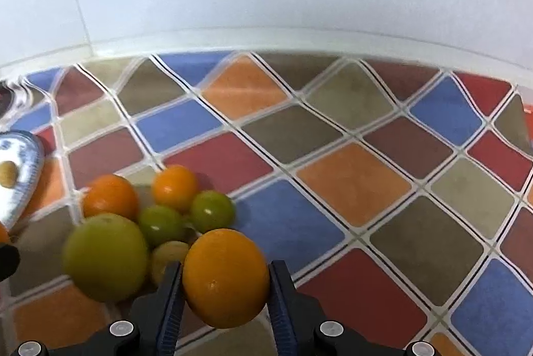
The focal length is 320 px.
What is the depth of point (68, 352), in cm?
6.8
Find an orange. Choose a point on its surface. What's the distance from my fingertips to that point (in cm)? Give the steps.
Where the fingertips would meet: at (227, 271), depth ≈ 12.9 cm
Orange: at (225, 276), depth ≈ 10.2 cm
Ahead = object depth - fingertip depth = 10.2 - 12.9 = -2.7 cm
Right of the fingertips ≈ -0.1 cm
Down from the fingertips ≈ -0.6 cm
Straight-line distance = √(ahead² + right² + down²) = √((-2.7)² + (-0.1)² + (-0.6)²) = 2.8 cm
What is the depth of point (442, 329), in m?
0.14
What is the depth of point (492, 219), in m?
0.18
